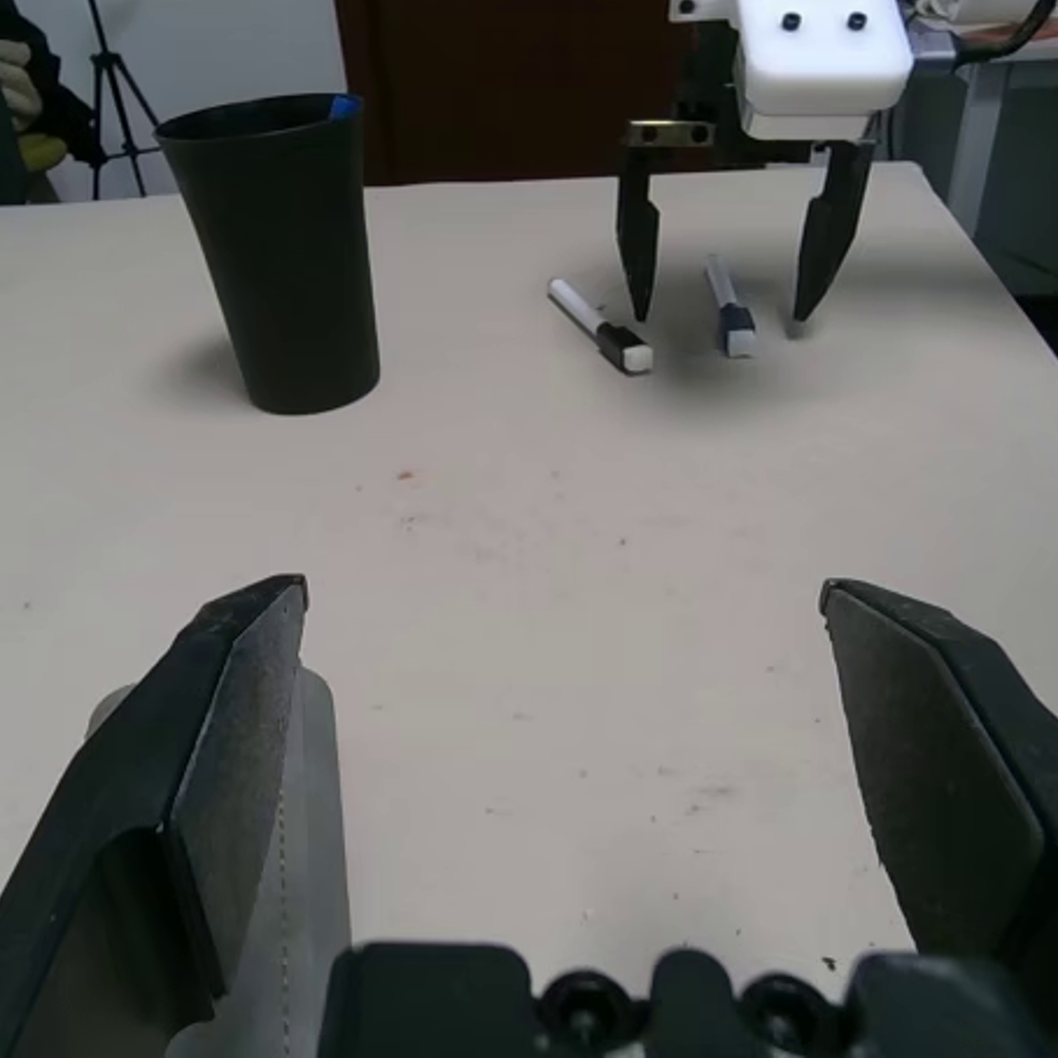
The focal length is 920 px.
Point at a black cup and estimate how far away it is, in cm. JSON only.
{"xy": [266, 171], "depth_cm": 32.3}
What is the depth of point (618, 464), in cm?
32.9
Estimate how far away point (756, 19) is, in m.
0.268
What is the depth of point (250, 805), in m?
0.095
